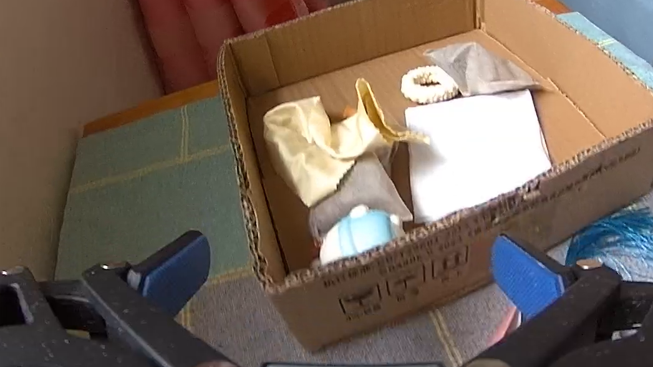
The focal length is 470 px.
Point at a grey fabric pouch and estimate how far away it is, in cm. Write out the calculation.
Pixel: (476, 70)
Opposite edges: (480, 44), (484, 93)
Apparent size = √((484 − 480)² + (93 − 44)²) = 49 px
Real size ≈ 3.8 cm
Depth = focal length × real size ÷ apparent size = 470 × 3.8 ÷ 49 = 36.4 cm
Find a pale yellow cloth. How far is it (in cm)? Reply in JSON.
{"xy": [313, 151], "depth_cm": 30.5}
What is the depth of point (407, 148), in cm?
32.2
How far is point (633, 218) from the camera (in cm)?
26.6
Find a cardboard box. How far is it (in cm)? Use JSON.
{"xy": [604, 126], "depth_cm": 30.5}
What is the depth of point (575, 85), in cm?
32.8
